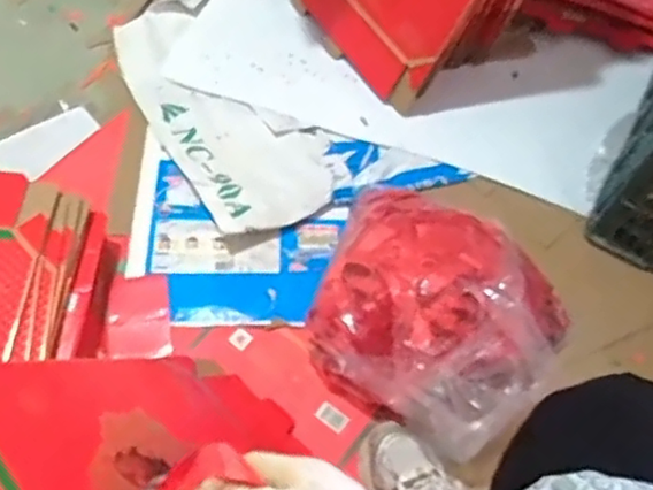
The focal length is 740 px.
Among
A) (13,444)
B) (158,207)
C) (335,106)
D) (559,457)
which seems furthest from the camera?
(335,106)

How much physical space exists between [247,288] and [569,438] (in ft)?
1.933

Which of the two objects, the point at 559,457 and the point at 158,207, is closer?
the point at 559,457

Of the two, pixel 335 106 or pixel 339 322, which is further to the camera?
pixel 335 106

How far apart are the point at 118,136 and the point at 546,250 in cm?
69.5

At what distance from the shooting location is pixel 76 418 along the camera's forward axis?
0.694 m

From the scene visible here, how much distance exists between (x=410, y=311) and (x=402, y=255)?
7.4 centimetres

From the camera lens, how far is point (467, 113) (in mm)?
1169

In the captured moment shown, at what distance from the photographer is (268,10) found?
1.353 metres

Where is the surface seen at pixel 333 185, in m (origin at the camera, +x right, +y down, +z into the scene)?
(0.012, -0.091, 1.130)

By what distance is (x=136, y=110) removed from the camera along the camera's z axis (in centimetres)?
119.8

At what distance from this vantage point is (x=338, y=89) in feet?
4.113

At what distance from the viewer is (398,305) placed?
2.821ft

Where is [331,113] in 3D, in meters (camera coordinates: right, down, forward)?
(0.009, -0.219, 1.223)

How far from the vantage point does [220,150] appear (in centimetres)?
114.2

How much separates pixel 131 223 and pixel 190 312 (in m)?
0.169

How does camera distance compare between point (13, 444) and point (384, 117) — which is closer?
point (13, 444)

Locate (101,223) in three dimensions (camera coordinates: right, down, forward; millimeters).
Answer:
(-305, -29, 1006)

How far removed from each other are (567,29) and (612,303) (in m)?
0.523

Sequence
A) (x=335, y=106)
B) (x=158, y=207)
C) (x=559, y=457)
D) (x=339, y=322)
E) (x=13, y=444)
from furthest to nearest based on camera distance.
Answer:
1. (x=335, y=106)
2. (x=158, y=207)
3. (x=339, y=322)
4. (x=13, y=444)
5. (x=559, y=457)

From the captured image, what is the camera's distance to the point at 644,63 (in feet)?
4.396

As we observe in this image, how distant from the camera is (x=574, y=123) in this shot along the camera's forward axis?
1.235 meters

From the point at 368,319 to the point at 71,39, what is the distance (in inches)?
31.36
